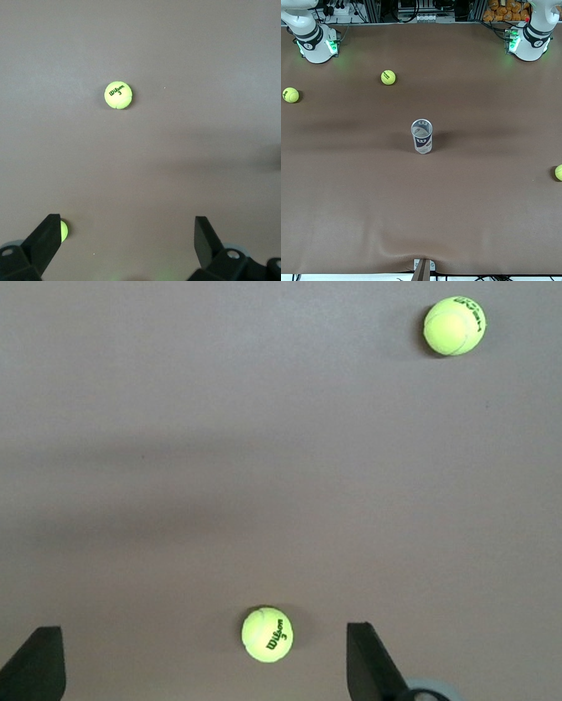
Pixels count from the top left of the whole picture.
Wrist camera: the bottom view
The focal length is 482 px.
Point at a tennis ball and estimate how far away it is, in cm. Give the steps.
Pixel: (267, 634)
Opposite edges: (267, 607), (267, 663)
Apparent size = 663 - 607 = 56 px
Real size ≈ 7.0 cm
Distance from the camera = focal length × real size / apparent size = 482 × 7.0 / 56 = 60.2 cm
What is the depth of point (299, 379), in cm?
61.0
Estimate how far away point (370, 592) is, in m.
0.661
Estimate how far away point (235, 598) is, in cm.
66.8
